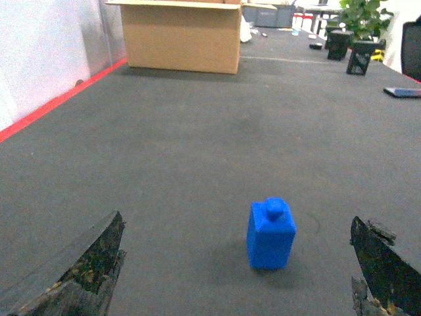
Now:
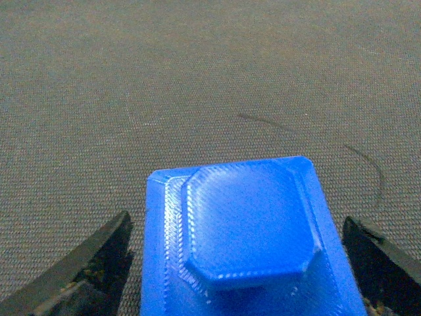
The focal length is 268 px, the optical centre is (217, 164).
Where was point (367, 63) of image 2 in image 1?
[327, 180]
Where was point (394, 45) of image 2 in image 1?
[340, 173]
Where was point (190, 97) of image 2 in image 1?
[250, 187]
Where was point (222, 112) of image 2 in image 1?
[264, 194]
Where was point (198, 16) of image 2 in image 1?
[249, 149]
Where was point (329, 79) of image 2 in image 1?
[309, 185]
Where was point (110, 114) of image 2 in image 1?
[217, 190]
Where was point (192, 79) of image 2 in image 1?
[250, 179]
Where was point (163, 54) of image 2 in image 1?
[235, 166]
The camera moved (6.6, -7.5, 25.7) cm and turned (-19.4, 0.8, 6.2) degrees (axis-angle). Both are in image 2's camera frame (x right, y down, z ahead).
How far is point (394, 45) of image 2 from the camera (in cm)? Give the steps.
Same point in image 1: (340, 173)
Lens distortion: small
Corrected for the turn = (340, 173) rotated by (19.4, -0.8, -6.2) degrees = (337, 66)
Shift in x = 337 − 394 = -57 px
Pixels from centre = 337 − 217 = 120 px
Depth = (focal length × move right − pixels from centre × move ahead) ÷ shift = (268 × 6.6 − 120 × 25.7) ÷ (-57) = (1768.8 − 3084) ÷ (-57) = -1315.2 ÷ (-57) = 23.1 cm
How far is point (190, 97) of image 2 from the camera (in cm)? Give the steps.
Same point in image 1: (250, 187)
Lens distortion: small
Corrected for the turn = (250, 187) rotated by (19.4, -0.8, -6.2) degrees = (244, 91)
Shift in x = 244 − 190 = 54 px
Pixels from centre = 244 − 217 = 27 px
Depth = (focal length × move right − pixels from centre × move ahead) ÷ shift = (268 × 6.6 − 27 × 25.7) ÷ 54 = (1768.8 − 693.9) ÷ 54 = 1074.9 ÷ 54 = 19.9 cm
